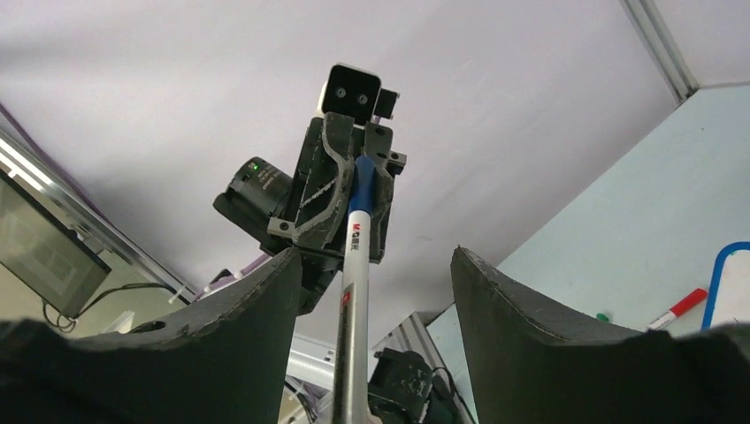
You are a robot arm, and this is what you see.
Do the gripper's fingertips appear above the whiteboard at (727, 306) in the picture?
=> Yes
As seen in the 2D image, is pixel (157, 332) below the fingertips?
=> Yes
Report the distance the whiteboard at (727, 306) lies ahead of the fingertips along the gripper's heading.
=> 1.5 in
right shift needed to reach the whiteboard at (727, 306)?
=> Yes
